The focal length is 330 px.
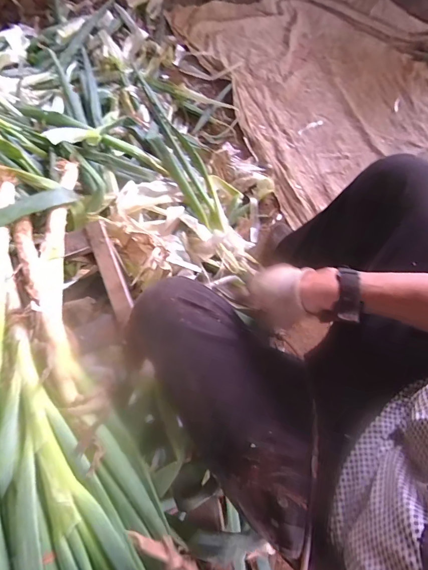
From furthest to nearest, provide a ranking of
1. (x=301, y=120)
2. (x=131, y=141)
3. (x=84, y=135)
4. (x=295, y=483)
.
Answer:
(x=301, y=120), (x=131, y=141), (x=84, y=135), (x=295, y=483)

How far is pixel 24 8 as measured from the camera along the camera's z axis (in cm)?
114.3

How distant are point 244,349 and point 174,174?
618 millimetres

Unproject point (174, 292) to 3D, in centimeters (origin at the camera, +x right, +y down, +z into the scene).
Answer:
(-5.4, 1.1, 46.1)

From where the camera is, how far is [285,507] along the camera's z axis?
0.373 meters

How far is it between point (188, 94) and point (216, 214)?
0.454 meters

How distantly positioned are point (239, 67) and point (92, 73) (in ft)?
1.594

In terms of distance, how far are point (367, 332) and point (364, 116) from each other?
3.150 feet

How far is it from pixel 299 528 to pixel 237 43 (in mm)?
1389

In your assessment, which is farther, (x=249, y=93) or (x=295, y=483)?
(x=249, y=93)

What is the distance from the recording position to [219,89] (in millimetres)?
1139

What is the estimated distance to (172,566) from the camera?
1.200 feet

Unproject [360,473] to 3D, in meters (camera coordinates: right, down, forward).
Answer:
(0.156, 0.202, 0.358)

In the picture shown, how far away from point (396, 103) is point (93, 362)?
129.1cm

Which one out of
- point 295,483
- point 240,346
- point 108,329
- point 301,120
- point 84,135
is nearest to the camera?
point 295,483

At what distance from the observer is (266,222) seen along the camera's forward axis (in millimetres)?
996

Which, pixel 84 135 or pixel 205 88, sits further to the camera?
pixel 205 88

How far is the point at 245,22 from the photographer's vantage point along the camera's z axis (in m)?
1.223

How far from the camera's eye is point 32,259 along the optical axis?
50.6 centimetres

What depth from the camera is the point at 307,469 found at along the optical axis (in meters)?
0.387

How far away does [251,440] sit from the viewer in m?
0.398

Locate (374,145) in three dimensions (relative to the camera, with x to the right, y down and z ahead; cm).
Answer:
(52.8, -46.0, 110.0)

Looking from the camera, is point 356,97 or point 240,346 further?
point 356,97
